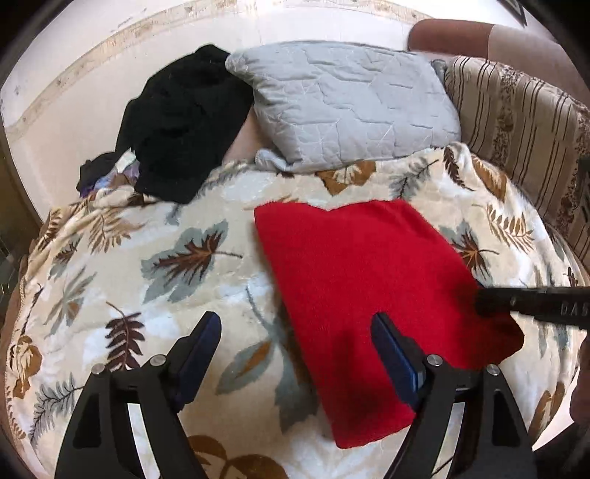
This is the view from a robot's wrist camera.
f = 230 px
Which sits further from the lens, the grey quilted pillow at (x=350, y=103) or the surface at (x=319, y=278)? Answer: the grey quilted pillow at (x=350, y=103)
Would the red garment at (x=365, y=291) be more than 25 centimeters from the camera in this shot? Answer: no
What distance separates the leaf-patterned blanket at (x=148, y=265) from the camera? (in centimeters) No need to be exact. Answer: about 28 centimeters
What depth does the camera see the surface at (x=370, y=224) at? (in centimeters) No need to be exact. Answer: about 23 centimeters
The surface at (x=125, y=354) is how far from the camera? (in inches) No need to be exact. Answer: about 7 inches
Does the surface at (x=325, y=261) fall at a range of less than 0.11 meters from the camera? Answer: no
